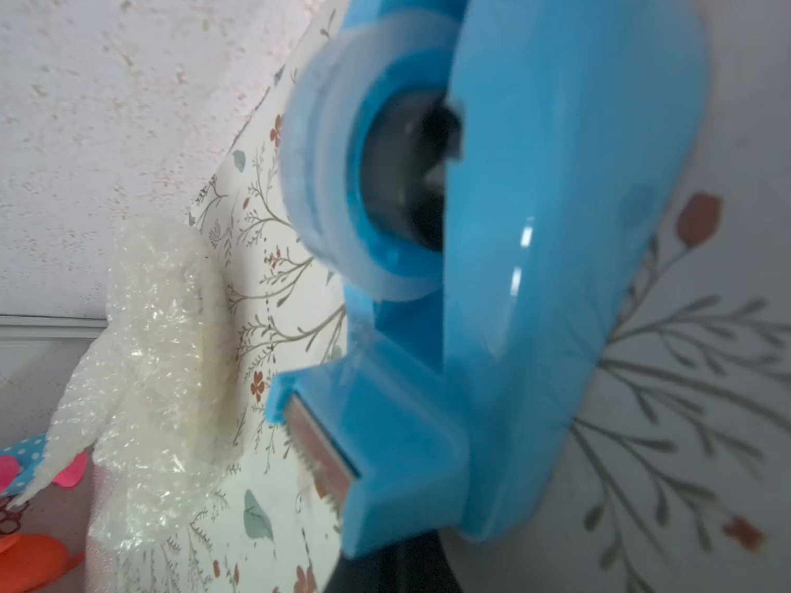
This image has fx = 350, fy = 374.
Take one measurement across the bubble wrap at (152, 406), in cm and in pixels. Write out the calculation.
Actual size ≈ 16.4 cm
Opposite edges: (97, 546), (211, 257)
Apparent size = √((211 - 97)² + (546 - 257)²) = 311 px
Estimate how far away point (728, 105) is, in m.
0.058
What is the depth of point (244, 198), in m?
0.219
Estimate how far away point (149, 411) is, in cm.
16.6
